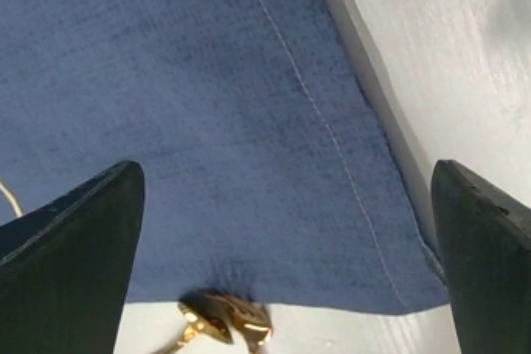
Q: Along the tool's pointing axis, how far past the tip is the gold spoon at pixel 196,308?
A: 3.2 centimetres
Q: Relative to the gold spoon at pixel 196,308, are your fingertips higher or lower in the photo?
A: higher
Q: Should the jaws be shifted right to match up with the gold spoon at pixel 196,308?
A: no
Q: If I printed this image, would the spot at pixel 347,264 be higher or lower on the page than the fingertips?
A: lower
